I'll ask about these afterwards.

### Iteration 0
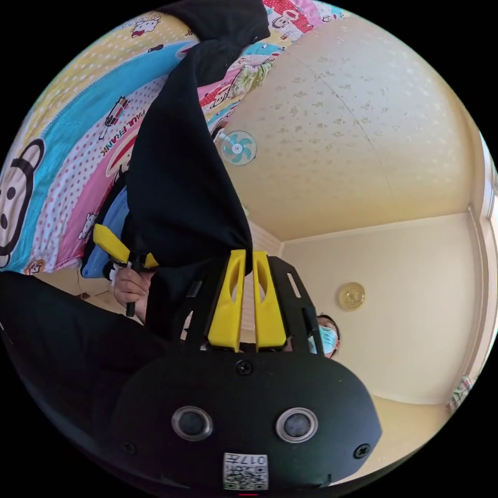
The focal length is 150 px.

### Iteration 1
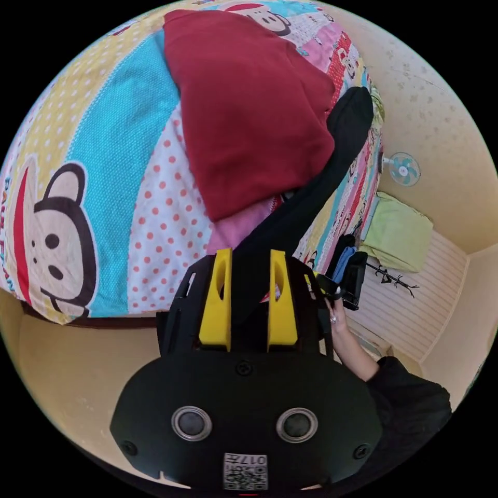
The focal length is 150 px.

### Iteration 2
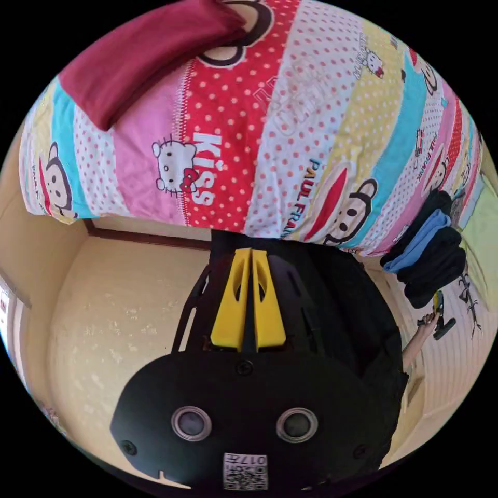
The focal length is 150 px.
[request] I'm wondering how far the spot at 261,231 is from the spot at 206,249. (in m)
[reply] 0.93
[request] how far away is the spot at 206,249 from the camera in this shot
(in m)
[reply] 1.19
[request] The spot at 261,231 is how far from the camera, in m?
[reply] 0.36
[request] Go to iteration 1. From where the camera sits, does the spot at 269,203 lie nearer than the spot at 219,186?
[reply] nope
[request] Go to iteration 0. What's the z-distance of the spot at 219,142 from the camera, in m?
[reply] 1.47
